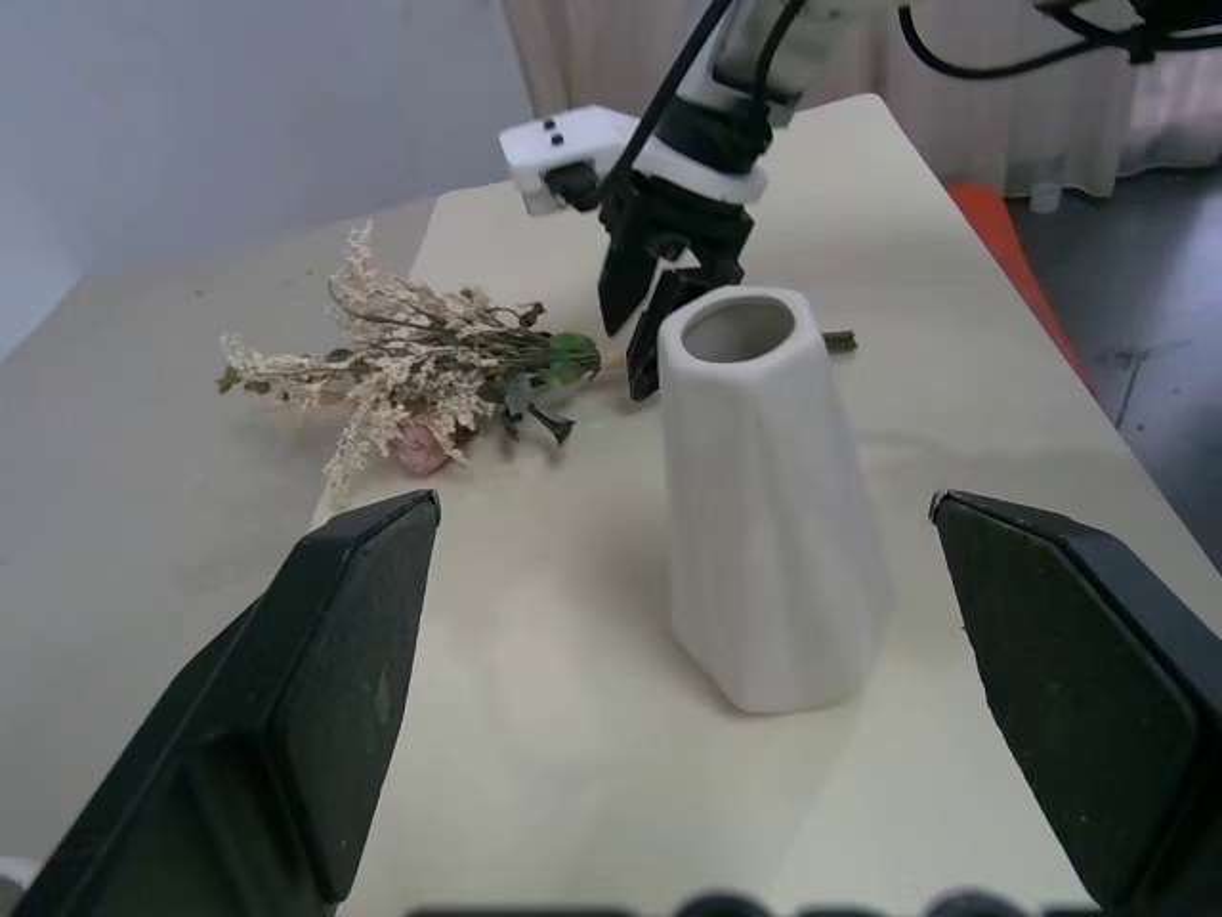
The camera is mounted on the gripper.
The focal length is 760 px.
the empty vase range from camera: 23.2 centimeters
estimated width of the empty vase: 6.7 centimeters
